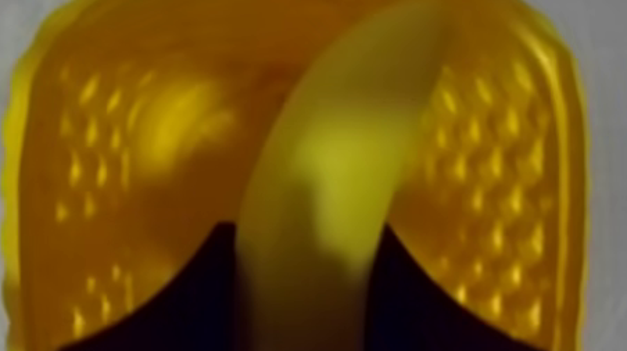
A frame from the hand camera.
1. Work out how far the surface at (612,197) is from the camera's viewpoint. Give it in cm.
28.0
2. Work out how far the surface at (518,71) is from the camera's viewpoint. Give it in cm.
17.8
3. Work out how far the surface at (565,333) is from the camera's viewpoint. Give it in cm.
17.1
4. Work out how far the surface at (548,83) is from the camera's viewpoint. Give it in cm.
17.1
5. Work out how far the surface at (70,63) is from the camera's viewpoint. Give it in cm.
15.2
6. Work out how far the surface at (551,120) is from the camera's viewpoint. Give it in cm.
17.5
